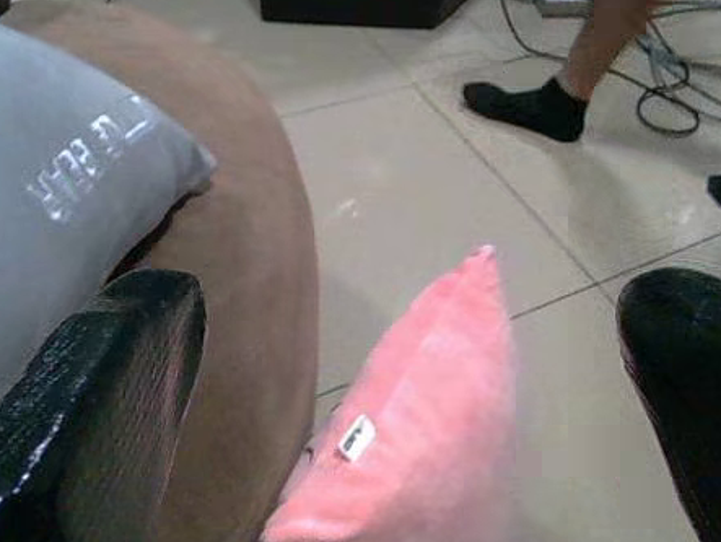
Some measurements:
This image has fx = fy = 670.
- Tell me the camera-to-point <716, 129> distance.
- The depth is 1.270 m.
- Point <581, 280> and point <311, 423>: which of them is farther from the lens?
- Point <581, 280> sits farther back.
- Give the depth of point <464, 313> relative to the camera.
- About 0.513 m from the camera.
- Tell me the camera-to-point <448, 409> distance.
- It's about 0.466 m away.
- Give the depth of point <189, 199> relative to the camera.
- Somewhere near 0.496 m.
